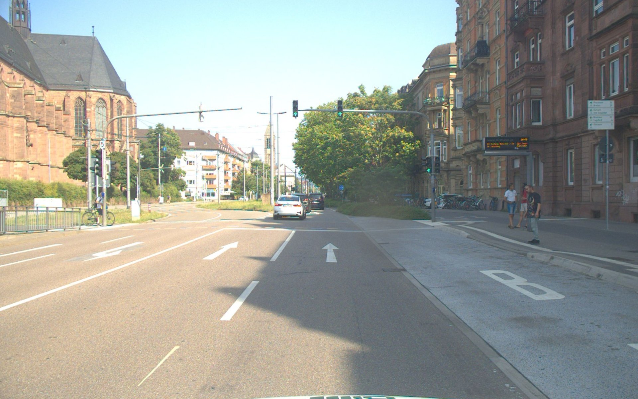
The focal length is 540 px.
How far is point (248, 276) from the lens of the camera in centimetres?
1018

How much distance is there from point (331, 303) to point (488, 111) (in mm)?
38339

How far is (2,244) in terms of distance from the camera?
17.1m

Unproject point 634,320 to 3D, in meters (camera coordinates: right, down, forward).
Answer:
(3.64, 1.38, 6.29)

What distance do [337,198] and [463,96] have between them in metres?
23.9

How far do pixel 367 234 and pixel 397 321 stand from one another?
541 inches

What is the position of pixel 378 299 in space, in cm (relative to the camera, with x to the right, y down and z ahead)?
(84, 150, 819)

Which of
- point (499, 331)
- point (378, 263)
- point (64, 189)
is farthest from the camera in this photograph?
point (64, 189)

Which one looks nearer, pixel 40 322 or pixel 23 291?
pixel 40 322

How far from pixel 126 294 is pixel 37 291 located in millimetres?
1584

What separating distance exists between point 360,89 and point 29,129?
4753cm

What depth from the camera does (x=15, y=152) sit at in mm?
71859

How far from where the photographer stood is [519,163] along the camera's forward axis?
3575 cm

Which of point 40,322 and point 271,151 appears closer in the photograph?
point 40,322

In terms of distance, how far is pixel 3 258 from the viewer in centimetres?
1365

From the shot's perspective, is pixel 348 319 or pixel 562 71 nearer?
pixel 348 319

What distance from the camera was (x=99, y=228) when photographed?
1000 inches

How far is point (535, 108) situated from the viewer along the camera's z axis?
34.5 m

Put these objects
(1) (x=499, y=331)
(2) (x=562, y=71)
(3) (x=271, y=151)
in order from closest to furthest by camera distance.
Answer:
(1) (x=499, y=331)
(2) (x=562, y=71)
(3) (x=271, y=151)

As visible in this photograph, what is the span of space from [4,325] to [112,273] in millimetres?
4058

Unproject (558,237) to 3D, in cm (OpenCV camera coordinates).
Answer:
(733, 124, 1676)

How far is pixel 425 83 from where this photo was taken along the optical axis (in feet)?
224

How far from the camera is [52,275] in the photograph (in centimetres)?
1032
